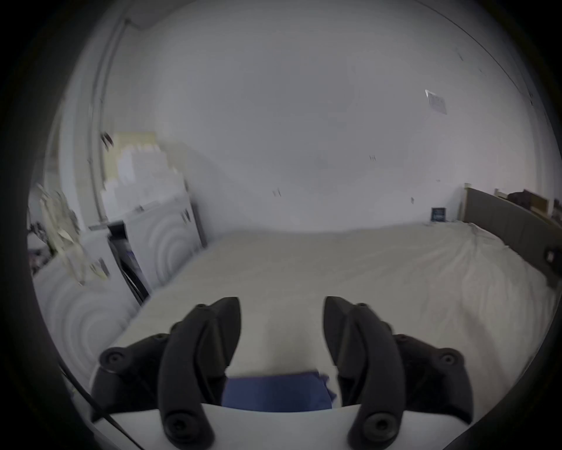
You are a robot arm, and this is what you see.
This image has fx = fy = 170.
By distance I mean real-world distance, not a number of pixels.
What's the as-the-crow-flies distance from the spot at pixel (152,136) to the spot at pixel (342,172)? about 133.7 centimeters
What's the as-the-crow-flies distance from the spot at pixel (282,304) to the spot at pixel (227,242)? about 65.2 centimeters
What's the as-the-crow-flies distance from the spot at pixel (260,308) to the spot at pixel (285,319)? about 9.8 centimeters
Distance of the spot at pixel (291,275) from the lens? about 66.0 centimeters
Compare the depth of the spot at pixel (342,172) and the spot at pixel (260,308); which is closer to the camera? the spot at pixel (260,308)
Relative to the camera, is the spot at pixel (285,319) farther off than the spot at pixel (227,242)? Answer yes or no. no
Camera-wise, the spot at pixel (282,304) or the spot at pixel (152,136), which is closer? the spot at pixel (282,304)
